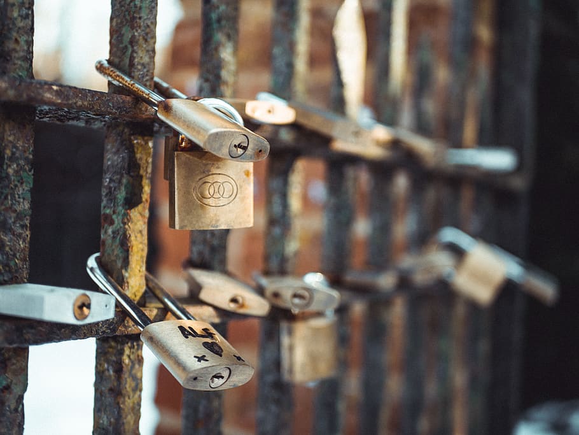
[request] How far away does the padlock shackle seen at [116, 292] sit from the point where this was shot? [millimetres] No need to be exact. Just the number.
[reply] 369
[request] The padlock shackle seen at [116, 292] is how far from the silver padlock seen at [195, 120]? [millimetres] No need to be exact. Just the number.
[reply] 82
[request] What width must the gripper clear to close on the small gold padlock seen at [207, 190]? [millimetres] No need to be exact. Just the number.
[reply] 40
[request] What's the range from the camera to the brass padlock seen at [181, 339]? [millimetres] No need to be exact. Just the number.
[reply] 347
